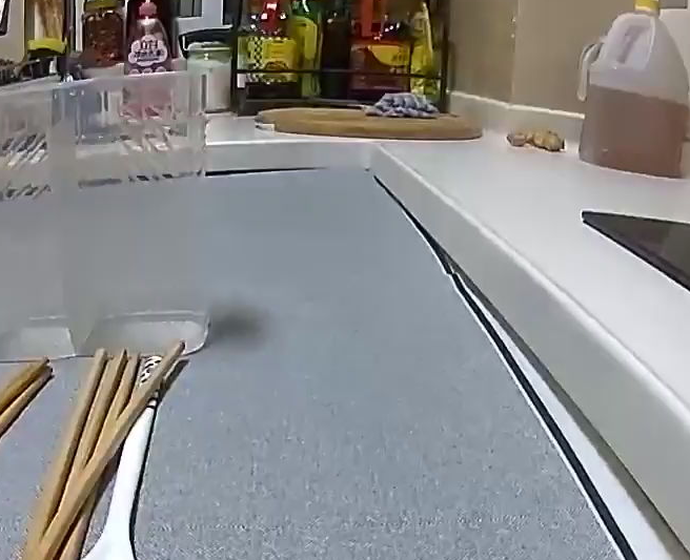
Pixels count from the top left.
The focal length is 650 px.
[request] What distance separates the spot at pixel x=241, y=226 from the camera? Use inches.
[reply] About 23.1 inches.
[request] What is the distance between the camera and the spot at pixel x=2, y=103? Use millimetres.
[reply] About 291 millimetres.
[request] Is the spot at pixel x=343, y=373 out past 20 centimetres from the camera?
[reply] Yes.
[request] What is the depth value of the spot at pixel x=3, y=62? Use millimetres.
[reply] About 1101 millimetres.
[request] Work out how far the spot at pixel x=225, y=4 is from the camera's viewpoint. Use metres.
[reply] About 1.350 metres.
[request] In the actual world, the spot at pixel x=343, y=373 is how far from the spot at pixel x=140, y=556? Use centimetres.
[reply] About 15.2 centimetres.
